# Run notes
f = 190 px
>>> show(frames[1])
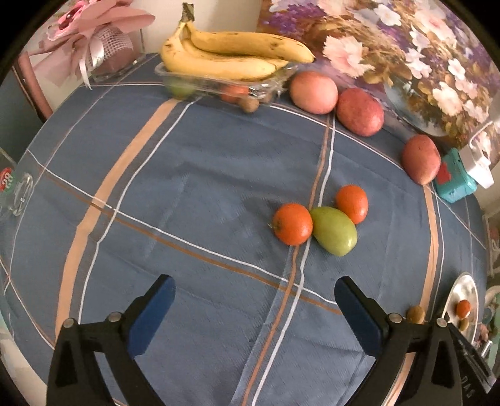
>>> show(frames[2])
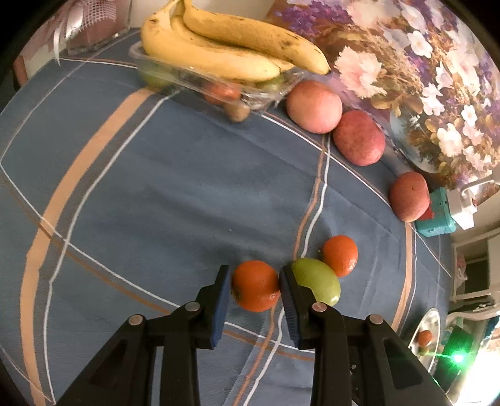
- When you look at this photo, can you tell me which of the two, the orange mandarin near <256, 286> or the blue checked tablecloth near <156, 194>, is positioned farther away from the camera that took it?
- The blue checked tablecloth
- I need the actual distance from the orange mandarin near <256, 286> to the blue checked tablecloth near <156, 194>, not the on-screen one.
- About 0.106 m
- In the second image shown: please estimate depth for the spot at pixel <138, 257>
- About 0.126 m
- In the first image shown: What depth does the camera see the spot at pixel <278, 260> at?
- About 0.170 m
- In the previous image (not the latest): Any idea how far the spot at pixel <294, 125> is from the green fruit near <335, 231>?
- About 0.154 m
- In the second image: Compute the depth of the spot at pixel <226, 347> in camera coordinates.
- About 0.129 m
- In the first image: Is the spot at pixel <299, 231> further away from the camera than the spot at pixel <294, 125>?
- No
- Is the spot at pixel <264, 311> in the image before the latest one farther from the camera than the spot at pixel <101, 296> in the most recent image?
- Yes
